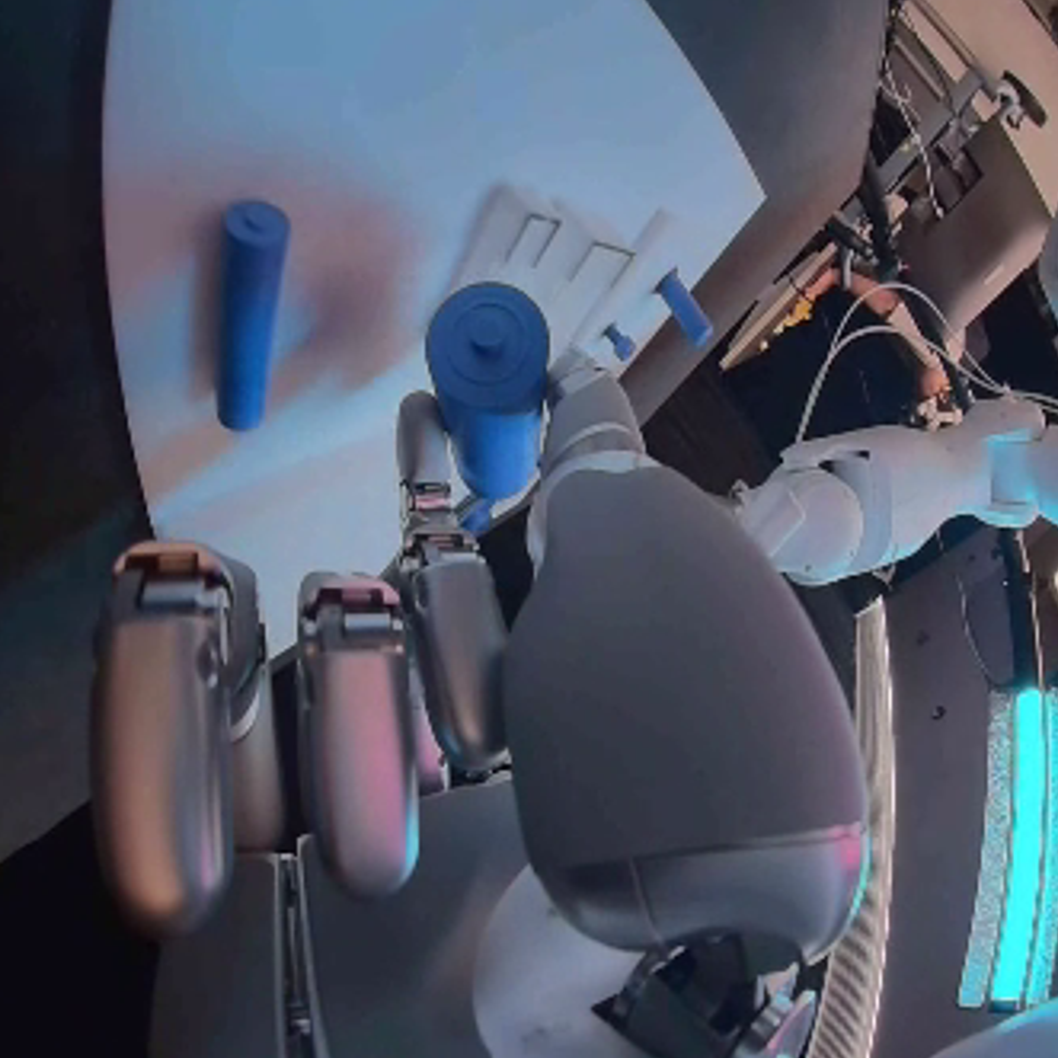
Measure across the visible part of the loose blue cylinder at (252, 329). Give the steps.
Physical size ~ 4.8 cm
Endpoints: (249, 430), (256, 203)
Size in the image = sqrt((256 - 249)**2 + (430 - 203)**2) = 227 px
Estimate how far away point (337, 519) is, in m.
0.22
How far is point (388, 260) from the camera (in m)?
0.12
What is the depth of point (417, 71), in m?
0.07
